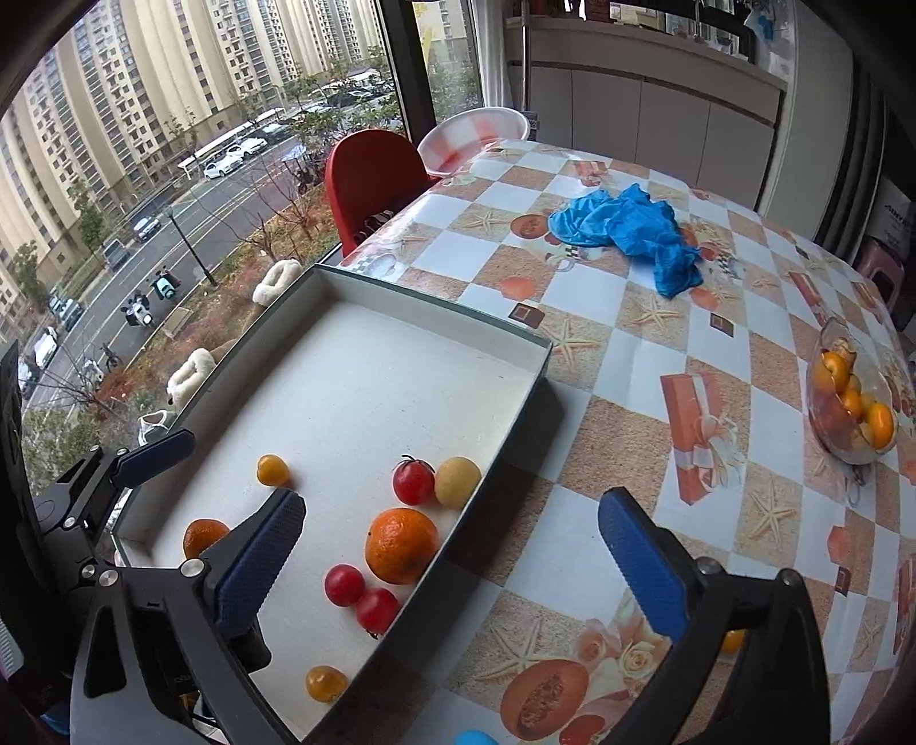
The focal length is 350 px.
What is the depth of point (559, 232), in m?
0.308
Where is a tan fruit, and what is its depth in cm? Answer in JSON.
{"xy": [456, 477], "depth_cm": 17.6}
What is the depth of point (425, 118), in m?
0.993
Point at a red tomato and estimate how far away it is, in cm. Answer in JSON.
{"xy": [344, 583], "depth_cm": 15.3}
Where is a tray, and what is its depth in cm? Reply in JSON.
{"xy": [354, 373], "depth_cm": 24.4}
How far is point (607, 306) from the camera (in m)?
0.255
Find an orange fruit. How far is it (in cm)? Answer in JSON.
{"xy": [402, 541], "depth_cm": 14.6}
